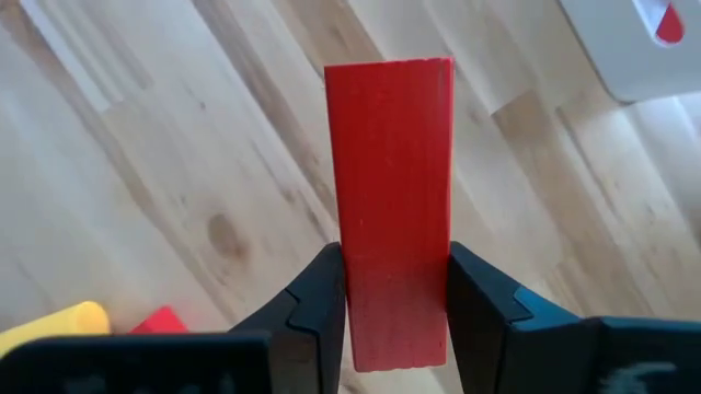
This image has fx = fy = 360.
Would the red bar make it through a 5 cm-wide passage?
yep
Checking: how far is the red bar from my camera right now, in centimeters?
Close to 8.8 cm.
